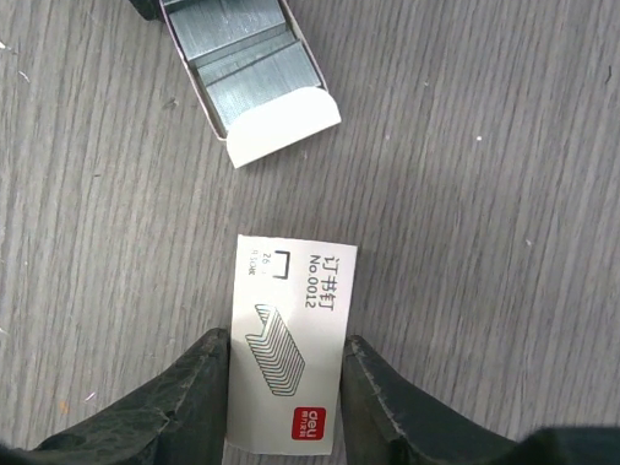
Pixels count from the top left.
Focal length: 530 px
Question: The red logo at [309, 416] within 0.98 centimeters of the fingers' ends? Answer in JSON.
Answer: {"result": false}

